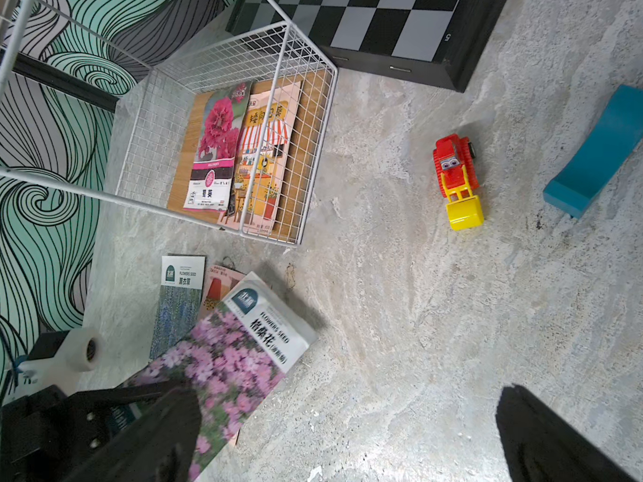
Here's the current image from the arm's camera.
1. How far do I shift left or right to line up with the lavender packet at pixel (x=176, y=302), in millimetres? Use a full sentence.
To line the gripper up with the lavender packet at pixel (x=176, y=302), it needs to move 242 millimetres to the left.
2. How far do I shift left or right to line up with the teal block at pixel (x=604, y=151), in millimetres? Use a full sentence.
The left/right displacement of the teal block at pixel (x=604, y=151) relative to the tool tip is 173 millimetres to the right.
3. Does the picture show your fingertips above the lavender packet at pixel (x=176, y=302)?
No.
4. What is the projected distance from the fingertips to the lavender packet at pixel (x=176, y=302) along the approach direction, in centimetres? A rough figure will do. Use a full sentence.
In the gripper's forward direction, the gap from the tips to the lavender packet at pixel (x=176, y=302) measures 31 centimetres.
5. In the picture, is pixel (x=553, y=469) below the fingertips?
Yes.
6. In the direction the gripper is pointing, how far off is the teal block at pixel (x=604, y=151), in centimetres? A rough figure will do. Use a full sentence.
The forward offset of the teal block at pixel (x=604, y=151) from the gripper's fingertips along the approach axis is 14 centimetres.
